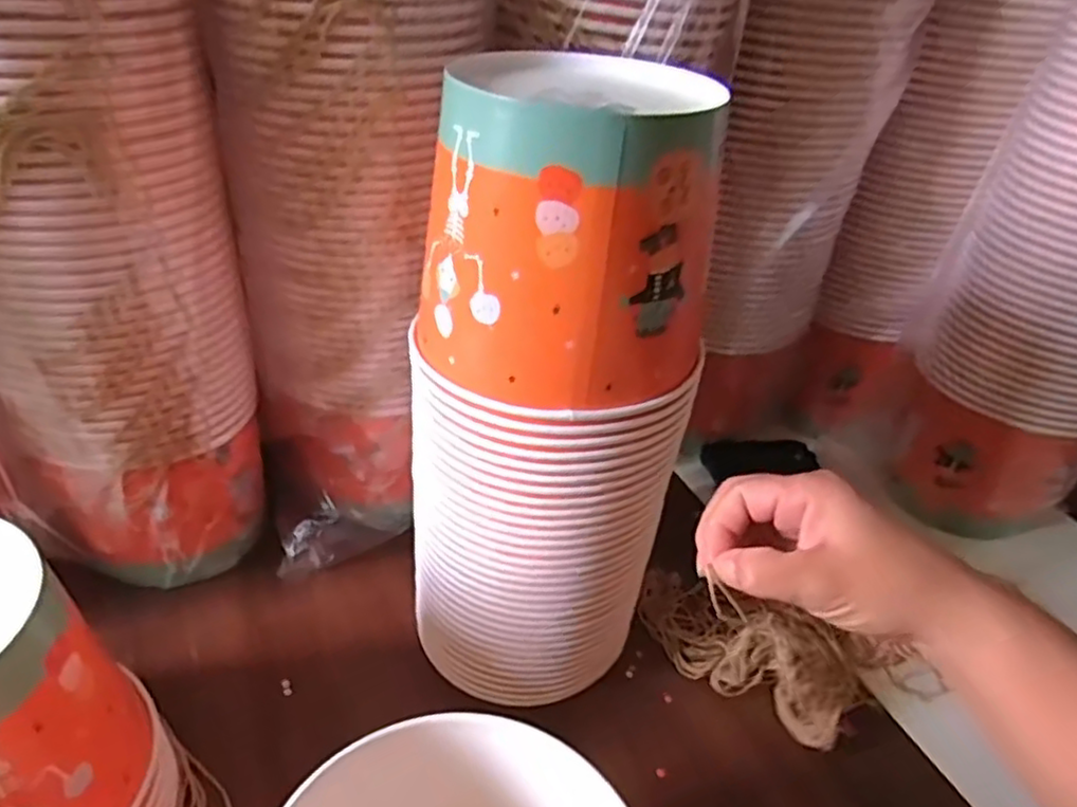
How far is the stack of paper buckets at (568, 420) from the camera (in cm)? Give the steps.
Endpoints: (584, 52), (519, 707)
Actual size ≈ 39.8 cm
Size in the image = √((584 - 519)² + (707 - 52)²) = 658 px
Focal length ≈ 720 px
Distance from the camera = focal length × actual size / size in the image = 720 × 39.8 / 658 = 43.6 cm
